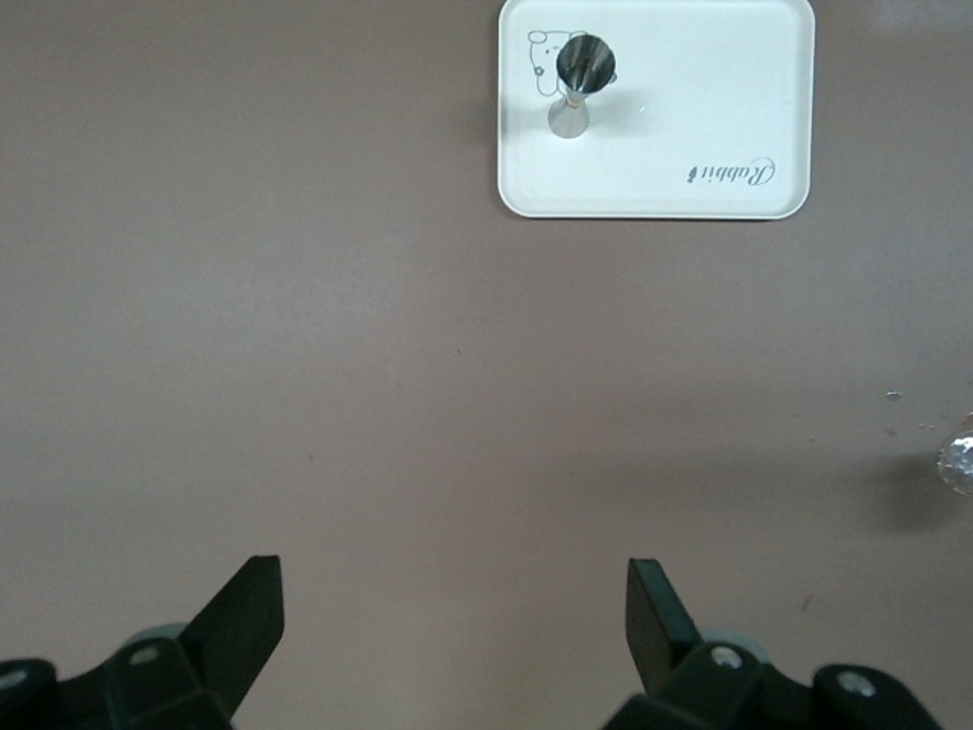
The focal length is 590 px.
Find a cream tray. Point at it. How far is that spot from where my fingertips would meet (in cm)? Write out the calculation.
Where the fingertips would meet: at (454, 594), depth: about 16.4 cm
Cream tray: at (730, 92), depth: about 58.0 cm
Forward = object depth - fingertip depth = 58.0 - 16.4 = 41.6 cm
Right of the fingertips: about 24.8 cm
Down from the fingertips: about -33.9 cm
Straight-line distance = sqrt(forward^2 + right^2 + down^2) = sqrt(41.6^2 + 24.8^2 + (-33.9)^2) = 59.1 cm
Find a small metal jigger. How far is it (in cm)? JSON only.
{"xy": [584, 69], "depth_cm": 46.6}
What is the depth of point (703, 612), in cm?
61.6
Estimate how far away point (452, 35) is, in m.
0.578
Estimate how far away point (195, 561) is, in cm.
61.4
